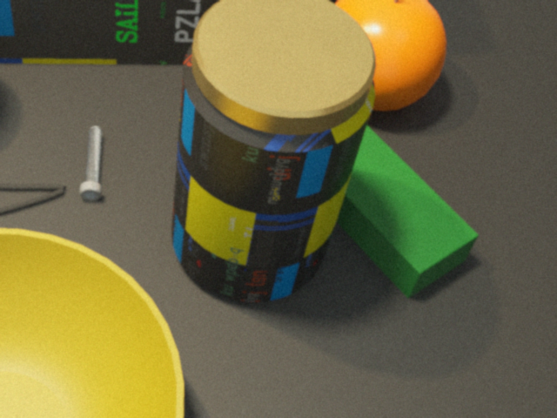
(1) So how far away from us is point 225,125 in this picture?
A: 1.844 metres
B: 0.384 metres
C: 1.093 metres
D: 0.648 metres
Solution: B
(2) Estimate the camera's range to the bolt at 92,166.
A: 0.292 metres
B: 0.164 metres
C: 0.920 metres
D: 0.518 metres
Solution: D
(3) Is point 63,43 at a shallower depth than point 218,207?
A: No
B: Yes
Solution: A
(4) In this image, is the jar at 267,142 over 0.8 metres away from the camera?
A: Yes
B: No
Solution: B
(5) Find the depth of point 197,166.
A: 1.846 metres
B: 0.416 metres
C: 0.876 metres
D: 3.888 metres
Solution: B
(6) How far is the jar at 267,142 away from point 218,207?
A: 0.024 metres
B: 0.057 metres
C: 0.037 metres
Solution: B
